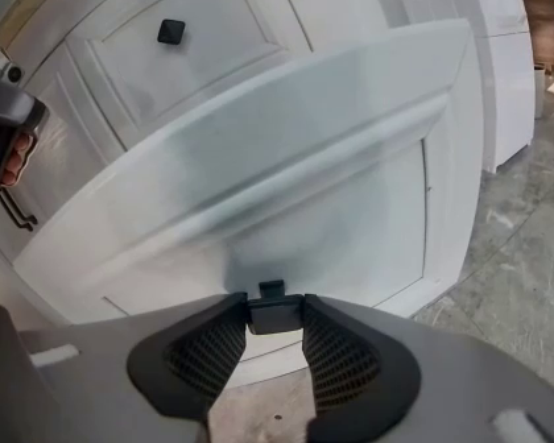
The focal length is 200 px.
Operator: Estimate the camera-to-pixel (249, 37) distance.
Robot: About 19.6 centimeters from the camera.
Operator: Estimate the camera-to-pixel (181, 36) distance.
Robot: About 16.8 centimeters from the camera.
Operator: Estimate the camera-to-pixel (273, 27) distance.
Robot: About 19.0 centimeters from the camera.
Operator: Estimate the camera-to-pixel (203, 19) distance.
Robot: About 17.2 centimeters from the camera.
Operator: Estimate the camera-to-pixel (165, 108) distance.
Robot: About 22.3 centimeters from the camera.
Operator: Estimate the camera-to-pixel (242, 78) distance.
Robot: About 21.9 centimeters from the camera.
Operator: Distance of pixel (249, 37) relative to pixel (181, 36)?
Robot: It's about 8.8 centimeters.
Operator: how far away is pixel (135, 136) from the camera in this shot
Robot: Somewhere near 23.1 centimeters.
